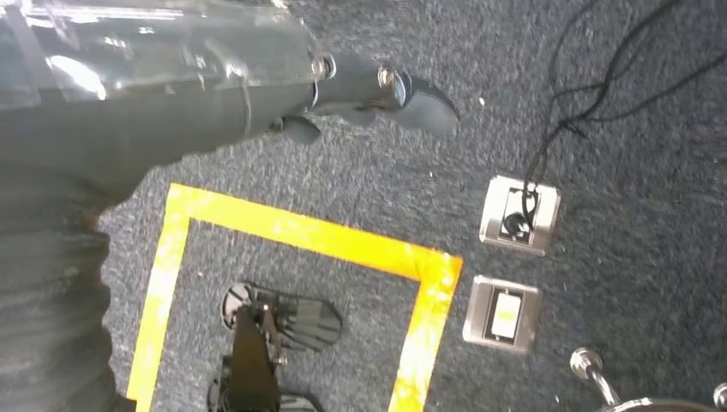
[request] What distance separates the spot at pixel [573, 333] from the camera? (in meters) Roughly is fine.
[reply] about 0.61 meters
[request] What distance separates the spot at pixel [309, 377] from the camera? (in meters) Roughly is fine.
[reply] about 0.69 meters
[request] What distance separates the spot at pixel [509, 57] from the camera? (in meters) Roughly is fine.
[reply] about 0.63 meters
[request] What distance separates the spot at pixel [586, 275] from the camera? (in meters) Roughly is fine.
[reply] about 0.61 meters
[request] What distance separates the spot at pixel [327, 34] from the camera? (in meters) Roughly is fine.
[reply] about 0.69 meters
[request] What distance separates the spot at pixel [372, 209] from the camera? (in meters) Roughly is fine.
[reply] about 0.67 meters
